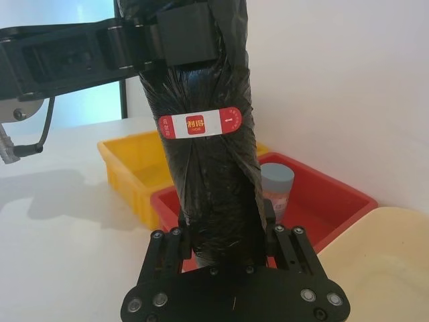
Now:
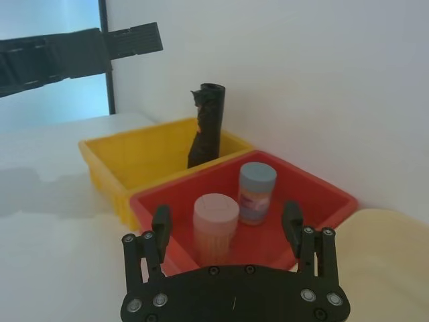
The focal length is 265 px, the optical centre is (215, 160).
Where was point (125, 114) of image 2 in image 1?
[137, 118]
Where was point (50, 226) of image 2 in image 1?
[69, 224]
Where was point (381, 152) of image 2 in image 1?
[400, 152]
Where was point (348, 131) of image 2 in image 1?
[366, 132]
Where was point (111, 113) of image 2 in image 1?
[123, 117]
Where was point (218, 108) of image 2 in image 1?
hidden
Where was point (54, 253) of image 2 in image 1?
[74, 250]
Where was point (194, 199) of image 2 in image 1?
hidden
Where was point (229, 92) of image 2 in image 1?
hidden
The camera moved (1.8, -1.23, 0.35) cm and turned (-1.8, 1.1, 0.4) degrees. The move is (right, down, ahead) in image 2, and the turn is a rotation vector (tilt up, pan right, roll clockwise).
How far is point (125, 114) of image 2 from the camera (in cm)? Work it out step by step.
In image 1: (137, 118)
Lens distortion: small
With the camera's turn undone = (137, 118) rotated by (1.8, -1.1, -0.4) degrees = (131, 110)
Shift in x = 131 - 125 = 6 px, too small to triangulate
Depth by eye ≈ 73.4 cm
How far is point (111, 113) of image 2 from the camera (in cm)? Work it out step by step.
In image 1: (123, 117)
Lens distortion: small
With the camera's turn undone = (123, 117) rotated by (1.8, -1.1, -0.4) degrees = (116, 109)
Shift in x = 116 - 111 = 5 px, too small to triangulate
Depth by eye ≈ 90.3 cm
